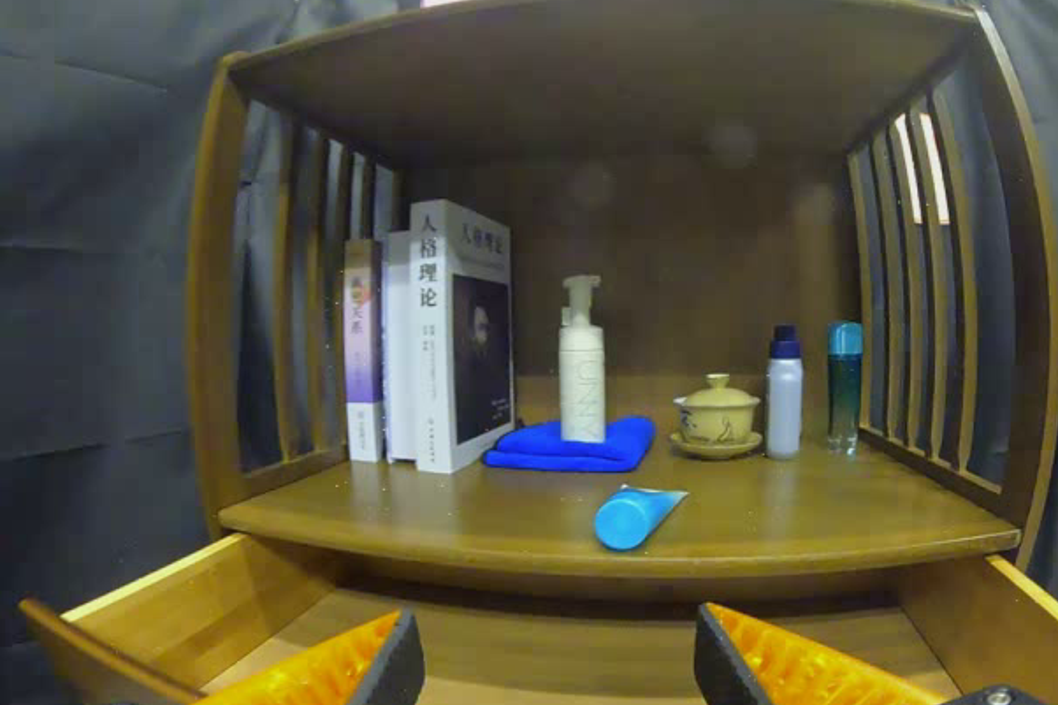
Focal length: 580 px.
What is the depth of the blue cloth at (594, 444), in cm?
52.0
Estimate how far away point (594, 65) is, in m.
0.377
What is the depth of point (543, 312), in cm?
64.7
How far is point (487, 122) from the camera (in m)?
0.498
